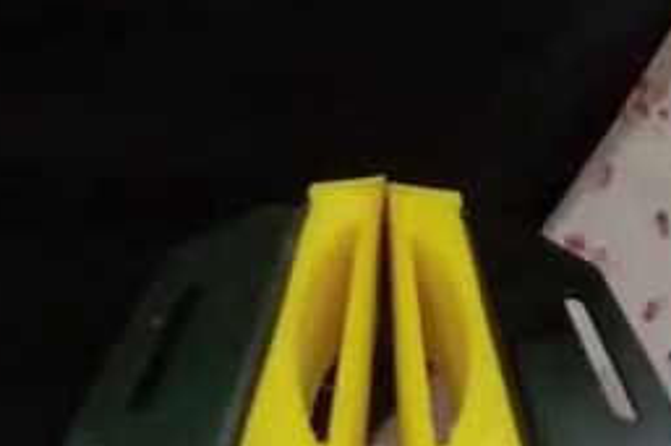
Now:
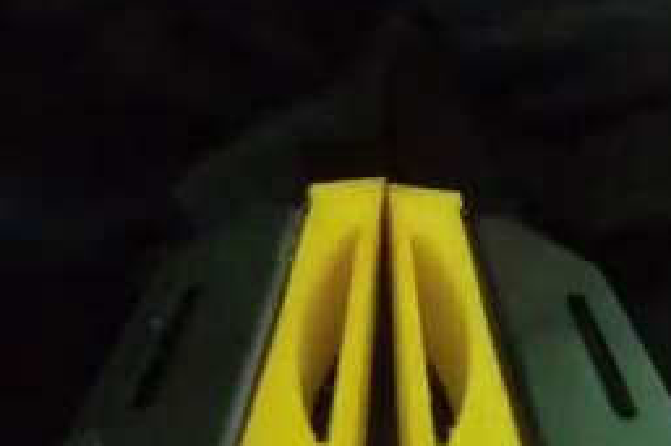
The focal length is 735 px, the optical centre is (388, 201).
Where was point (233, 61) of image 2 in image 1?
out of view
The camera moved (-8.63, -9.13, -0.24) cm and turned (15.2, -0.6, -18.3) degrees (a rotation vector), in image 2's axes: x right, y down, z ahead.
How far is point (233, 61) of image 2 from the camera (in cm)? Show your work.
Same point in image 1: out of view, so can't triangulate
Depth by eye ≈ 22.5 cm
